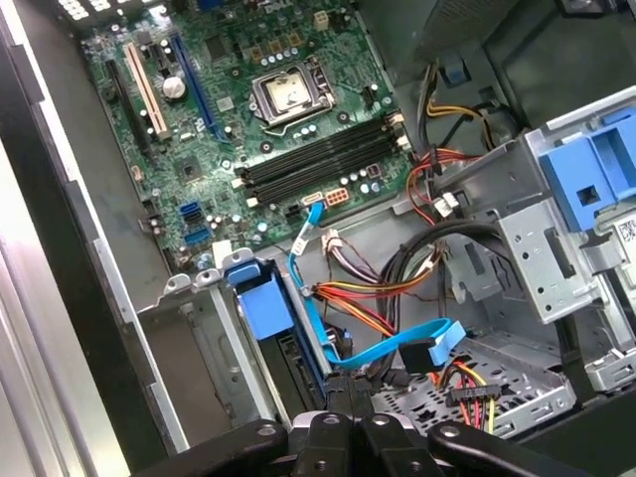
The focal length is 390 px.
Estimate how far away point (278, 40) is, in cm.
36.2
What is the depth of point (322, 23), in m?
0.355
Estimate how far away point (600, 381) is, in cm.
20.1
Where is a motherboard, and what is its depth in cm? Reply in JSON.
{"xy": [252, 111], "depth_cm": 35.6}
